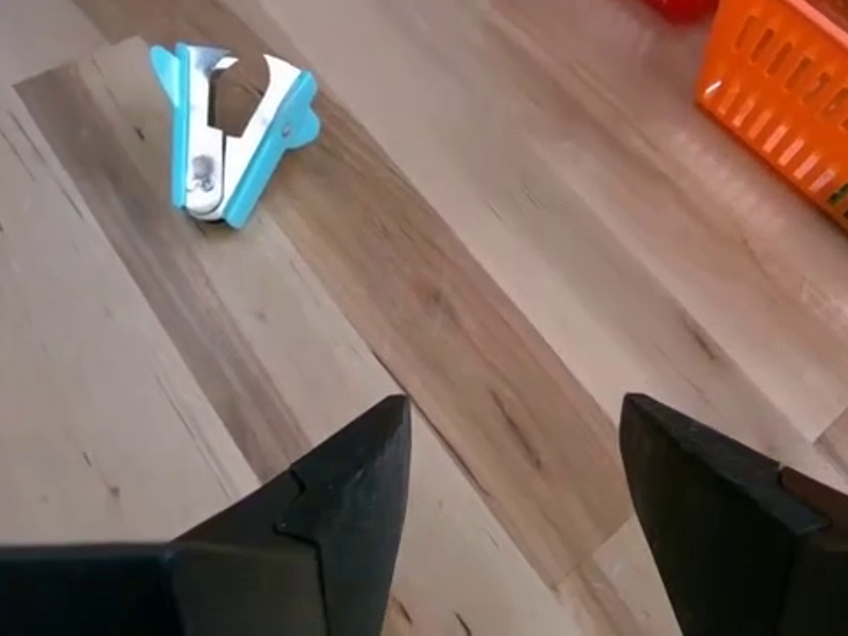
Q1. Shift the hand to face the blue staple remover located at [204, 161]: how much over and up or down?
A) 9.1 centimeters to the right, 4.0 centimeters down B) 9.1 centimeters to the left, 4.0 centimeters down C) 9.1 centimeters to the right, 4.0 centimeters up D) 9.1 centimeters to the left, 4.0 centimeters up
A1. D

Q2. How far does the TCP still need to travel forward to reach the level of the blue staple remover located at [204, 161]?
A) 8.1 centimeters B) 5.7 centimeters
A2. A

